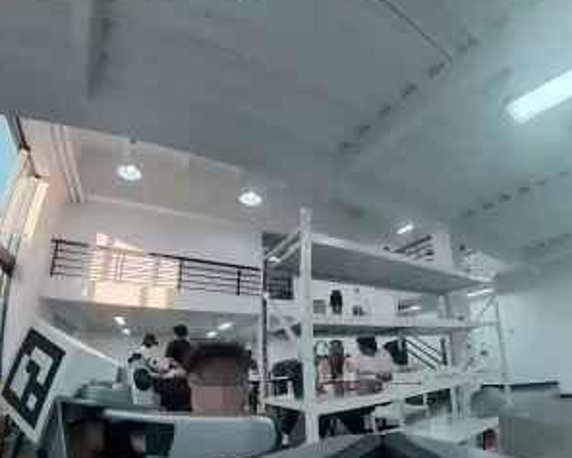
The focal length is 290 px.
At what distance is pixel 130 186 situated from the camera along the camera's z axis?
7382 millimetres

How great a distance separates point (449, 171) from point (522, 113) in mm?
1320

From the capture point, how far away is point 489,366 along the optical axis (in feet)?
6.19

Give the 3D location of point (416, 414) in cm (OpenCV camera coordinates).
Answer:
(113.8, 174.2, 215.9)

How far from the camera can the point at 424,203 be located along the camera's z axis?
3.08 meters

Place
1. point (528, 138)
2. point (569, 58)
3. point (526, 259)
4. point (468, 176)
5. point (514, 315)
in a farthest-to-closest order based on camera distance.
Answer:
point (514, 315), point (526, 259), point (468, 176), point (528, 138), point (569, 58)

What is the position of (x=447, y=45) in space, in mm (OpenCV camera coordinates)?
(914, -1227, 1561)

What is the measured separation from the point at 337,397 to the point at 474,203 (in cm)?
305.7

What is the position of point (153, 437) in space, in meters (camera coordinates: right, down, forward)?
(-0.090, 0.119, 0.153)

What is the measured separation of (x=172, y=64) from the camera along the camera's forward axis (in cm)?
200.4

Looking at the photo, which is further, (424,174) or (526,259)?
(526,259)

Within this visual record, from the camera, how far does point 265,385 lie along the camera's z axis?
171.9 centimetres

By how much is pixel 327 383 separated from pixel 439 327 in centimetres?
108.0

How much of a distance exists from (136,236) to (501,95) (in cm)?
812.8

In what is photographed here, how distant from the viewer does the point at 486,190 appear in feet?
9.37

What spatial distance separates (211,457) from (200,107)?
100.05 inches

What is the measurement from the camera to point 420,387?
4.982 feet

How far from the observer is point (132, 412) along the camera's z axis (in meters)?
0.16

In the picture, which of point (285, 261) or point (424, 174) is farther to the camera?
point (424, 174)

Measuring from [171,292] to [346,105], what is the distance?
684.9 cm

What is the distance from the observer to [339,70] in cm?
192.4

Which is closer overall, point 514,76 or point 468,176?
point 514,76

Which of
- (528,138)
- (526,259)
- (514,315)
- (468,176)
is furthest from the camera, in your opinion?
(514,315)
